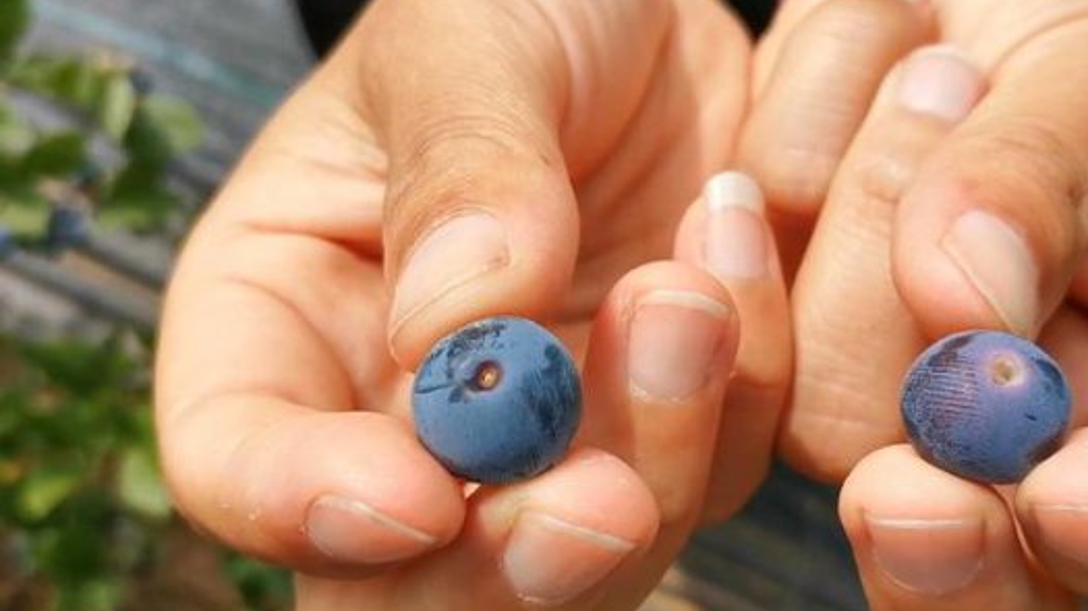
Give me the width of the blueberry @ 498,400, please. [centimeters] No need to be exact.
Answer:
2 cm
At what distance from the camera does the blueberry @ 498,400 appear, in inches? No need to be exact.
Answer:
8 in
